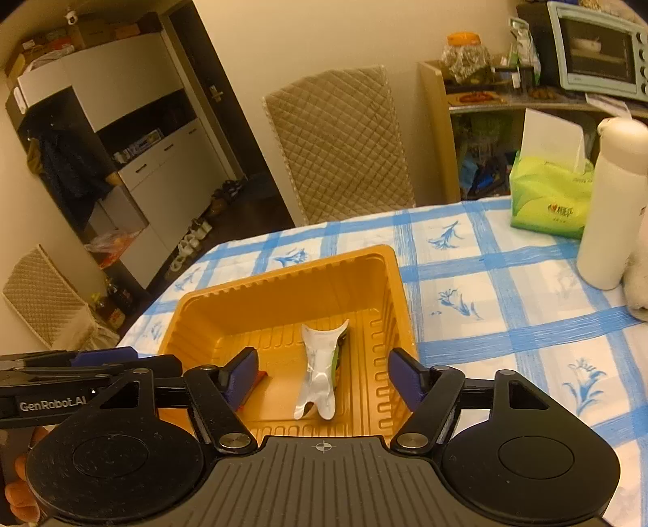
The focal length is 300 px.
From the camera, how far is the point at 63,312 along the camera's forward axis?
140.2 centimetres

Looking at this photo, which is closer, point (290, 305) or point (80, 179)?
point (290, 305)

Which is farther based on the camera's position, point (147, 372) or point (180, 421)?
point (180, 421)

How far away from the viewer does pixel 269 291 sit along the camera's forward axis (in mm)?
345

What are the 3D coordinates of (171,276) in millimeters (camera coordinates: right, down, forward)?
(-1154, -31, 2106)

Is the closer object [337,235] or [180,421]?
[180,421]

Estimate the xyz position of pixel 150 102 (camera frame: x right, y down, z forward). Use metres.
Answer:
(-1.497, -1.542, 1.979)

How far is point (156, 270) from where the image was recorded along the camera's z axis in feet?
6.886

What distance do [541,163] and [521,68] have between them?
25.85 inches

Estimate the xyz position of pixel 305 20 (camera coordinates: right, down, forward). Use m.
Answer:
(-0.065, -0.968, 0.815)

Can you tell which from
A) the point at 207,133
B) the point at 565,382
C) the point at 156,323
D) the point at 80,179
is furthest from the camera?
the point at 207,133

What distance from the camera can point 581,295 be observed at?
24.7 centimetres

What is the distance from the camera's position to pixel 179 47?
2.095 meters

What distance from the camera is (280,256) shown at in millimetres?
477

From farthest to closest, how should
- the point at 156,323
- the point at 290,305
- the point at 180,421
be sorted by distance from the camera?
the point at 156,323 → the point at 290,305 → the point at 180,421

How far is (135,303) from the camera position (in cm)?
200.2

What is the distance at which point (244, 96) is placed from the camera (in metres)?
1.078

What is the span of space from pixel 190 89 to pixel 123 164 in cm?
112.2

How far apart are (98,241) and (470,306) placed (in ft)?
8.028

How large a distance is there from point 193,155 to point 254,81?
1.781 metres

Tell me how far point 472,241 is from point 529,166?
0.431 feet

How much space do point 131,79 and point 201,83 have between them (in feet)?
2.869

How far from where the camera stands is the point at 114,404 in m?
0.066
